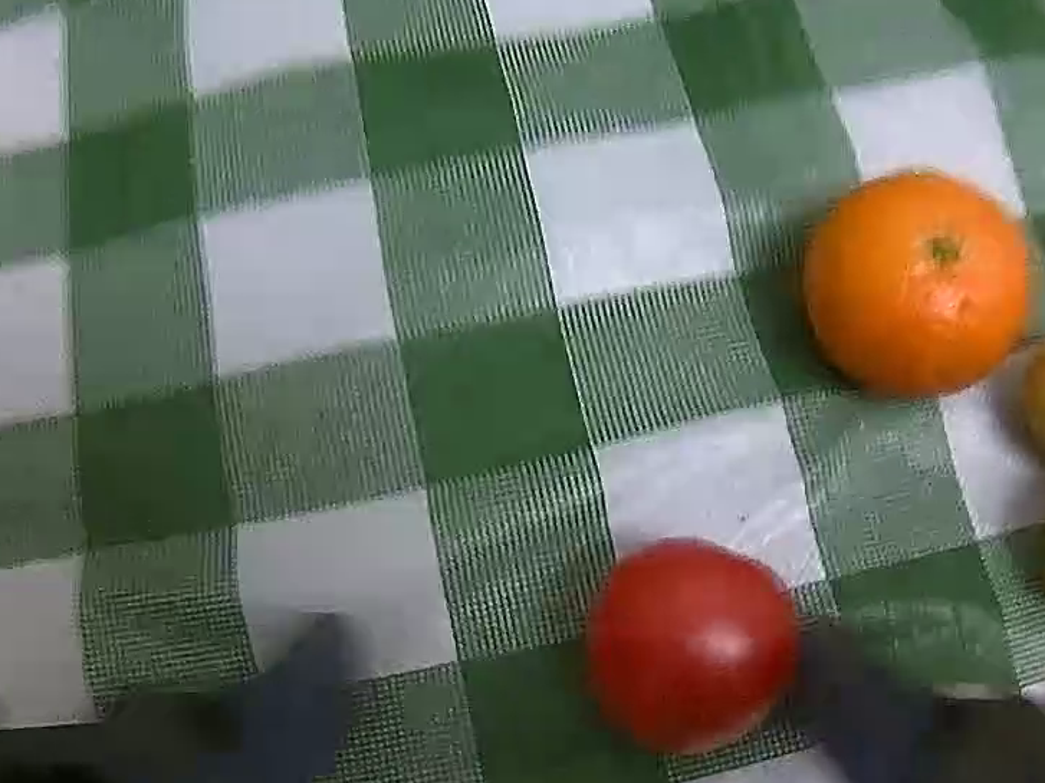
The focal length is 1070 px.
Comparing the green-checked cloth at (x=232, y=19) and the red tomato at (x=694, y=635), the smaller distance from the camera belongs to the red tomato.
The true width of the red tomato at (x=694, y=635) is 0.030 meters.
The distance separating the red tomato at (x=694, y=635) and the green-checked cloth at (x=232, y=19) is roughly 0.152 meters.
